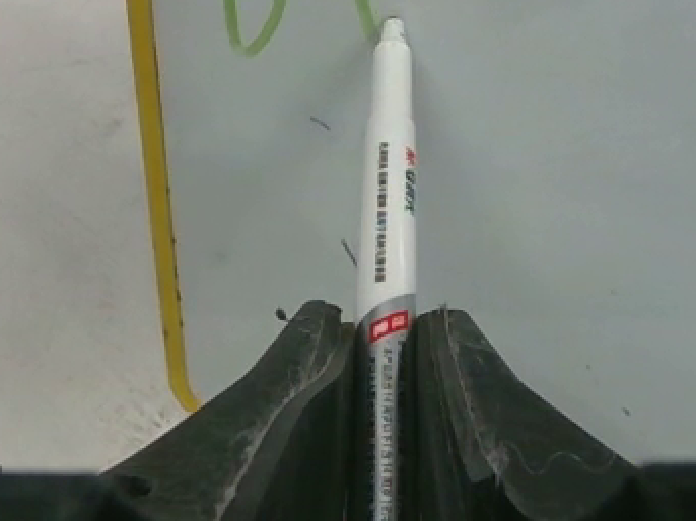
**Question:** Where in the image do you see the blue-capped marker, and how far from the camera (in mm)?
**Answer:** I don't see a blue-capped marker.

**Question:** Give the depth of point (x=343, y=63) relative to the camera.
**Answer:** Approx. 195 mm.

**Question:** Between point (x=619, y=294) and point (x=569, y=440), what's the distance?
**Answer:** Approx. 145 mm.

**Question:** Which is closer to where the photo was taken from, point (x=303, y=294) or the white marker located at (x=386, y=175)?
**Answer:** The white marker located at (x=386, y=175).

